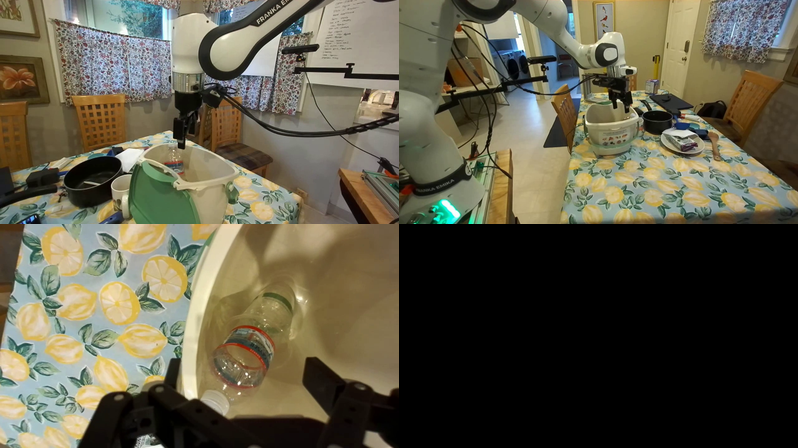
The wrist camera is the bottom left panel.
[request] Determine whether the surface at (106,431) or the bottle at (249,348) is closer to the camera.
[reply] The surface at (106,431) is closer to the camera.
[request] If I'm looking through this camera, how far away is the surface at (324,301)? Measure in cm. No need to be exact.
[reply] Close to 35 cm.
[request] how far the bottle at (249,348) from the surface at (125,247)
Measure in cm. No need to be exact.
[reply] About 28 cm apart.
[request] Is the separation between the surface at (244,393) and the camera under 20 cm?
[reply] no
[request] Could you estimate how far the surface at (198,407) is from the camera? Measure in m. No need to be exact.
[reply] Approximately 0.09 m.
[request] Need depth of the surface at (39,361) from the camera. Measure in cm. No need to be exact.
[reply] Around 49 cm.
